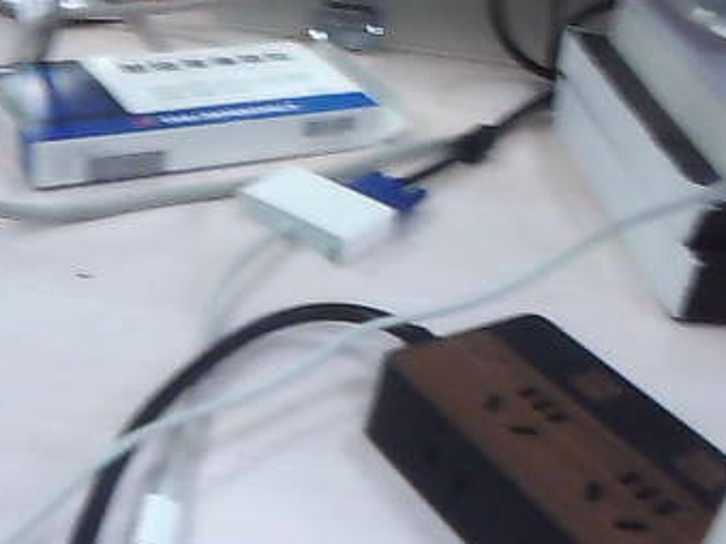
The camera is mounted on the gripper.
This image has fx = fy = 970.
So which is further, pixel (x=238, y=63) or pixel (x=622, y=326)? Comparing pixel (x=622, y=326) and pixel (x=238, y=63), the more distant object is pixel (x=238, y=63).
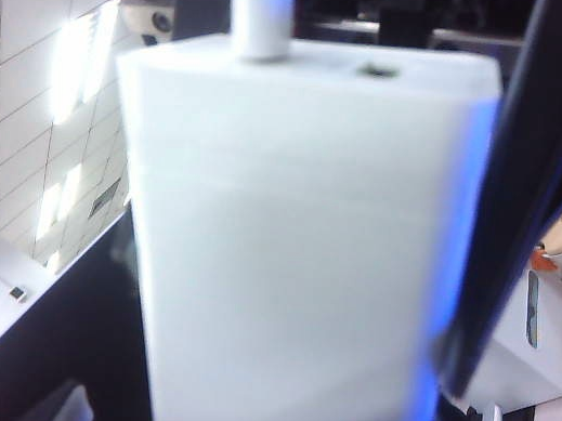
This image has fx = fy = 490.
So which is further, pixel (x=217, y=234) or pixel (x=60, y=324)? Comparing pixel (x=60, y=324) and pixel (x=217, y=234), the more distant object is pixel (x=60, y=324).
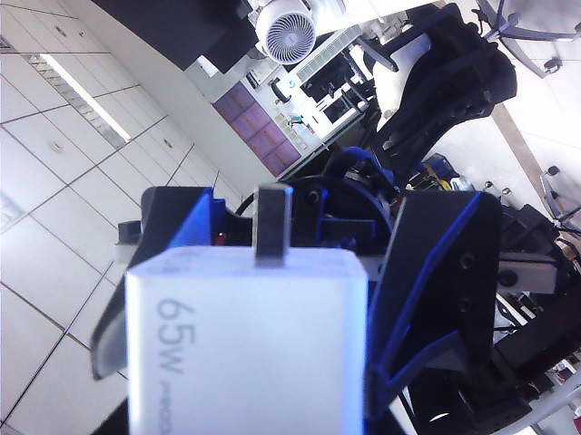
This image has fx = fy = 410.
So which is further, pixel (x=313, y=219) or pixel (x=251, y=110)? Comparing pixel (x=251, y=110) and pixel (x=313, y=219), the more distant object is pixel (x=251, y=110).
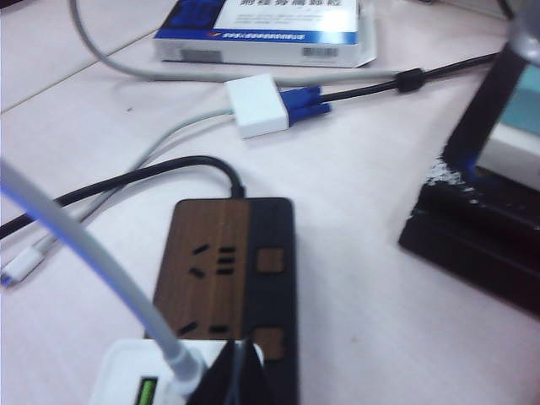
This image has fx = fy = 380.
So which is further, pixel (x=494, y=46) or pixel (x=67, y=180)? Comparing pixel (x=67, y=180) and pixel (x=494, y=46), the more distant object is pixel (x=494, y=46).
